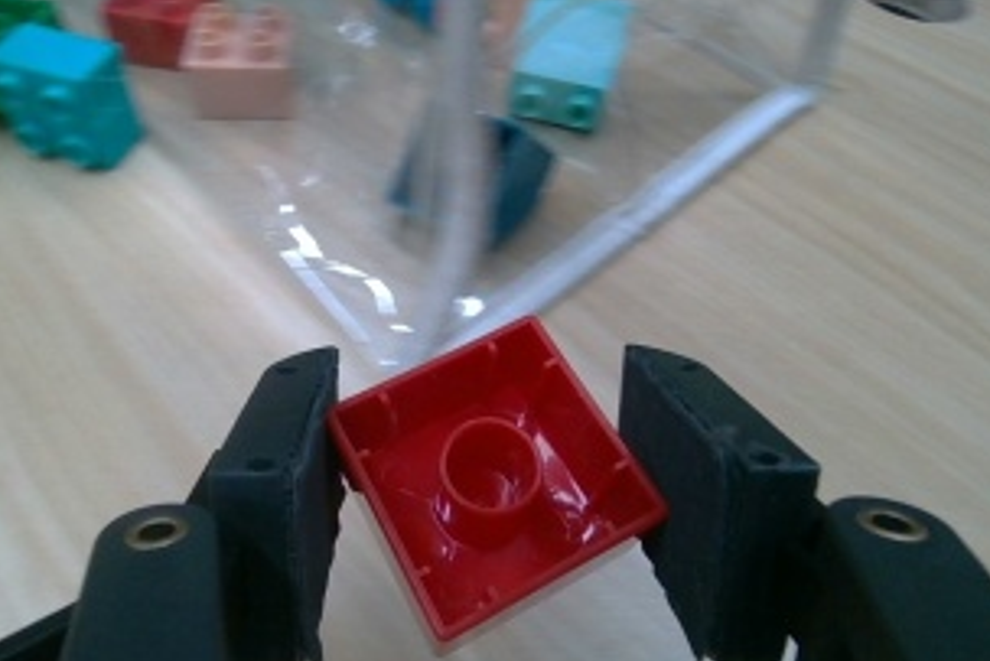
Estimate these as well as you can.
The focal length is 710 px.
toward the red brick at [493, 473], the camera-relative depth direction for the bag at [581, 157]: closer
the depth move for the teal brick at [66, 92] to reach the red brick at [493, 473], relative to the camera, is closer
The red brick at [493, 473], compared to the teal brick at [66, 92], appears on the right side in the image.
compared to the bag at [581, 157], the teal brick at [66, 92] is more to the left in this shot.
